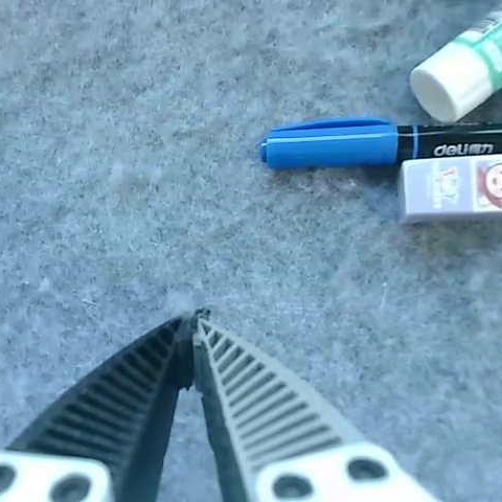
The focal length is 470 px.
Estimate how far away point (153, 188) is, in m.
0.17
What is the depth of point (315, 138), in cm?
14.6
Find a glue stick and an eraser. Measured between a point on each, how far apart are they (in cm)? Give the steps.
Glue stick: pixel (496, 51), depth ≈ 13.1 cm
Eraser: pixel (486, 187), depth ≈ 12.6 cm
Offset across the image ≈ 3.9 cm
Depth offset = 13.1 - 12.6 = 0.5 cm
Total distance = sqrt(offset across the image^2 + depth offset^2) = sqrt(3.9^2 + 0.5^2) = 3.9 cm
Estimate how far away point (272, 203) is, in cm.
15.6
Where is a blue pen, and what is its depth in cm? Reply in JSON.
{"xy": [335, 141], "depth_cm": 14.4}
